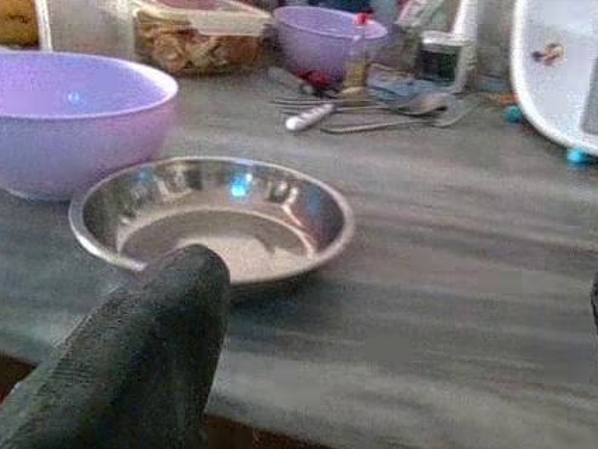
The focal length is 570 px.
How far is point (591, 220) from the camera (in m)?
0.429
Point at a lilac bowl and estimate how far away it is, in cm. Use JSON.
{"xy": [38, 125], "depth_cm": 27.6}
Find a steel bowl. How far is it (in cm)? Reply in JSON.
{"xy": [275, 223], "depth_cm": 32.8}
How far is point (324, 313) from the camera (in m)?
0.275
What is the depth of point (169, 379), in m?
0.073
